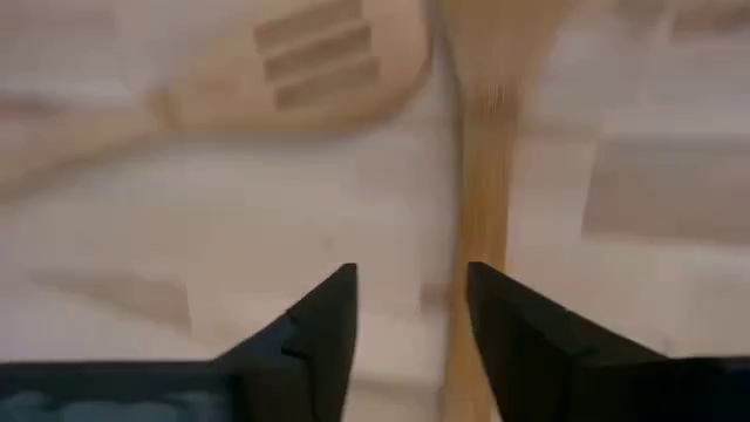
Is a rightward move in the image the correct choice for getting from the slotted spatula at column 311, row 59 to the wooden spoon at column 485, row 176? yes
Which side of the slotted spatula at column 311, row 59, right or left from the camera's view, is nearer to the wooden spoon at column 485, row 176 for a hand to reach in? right
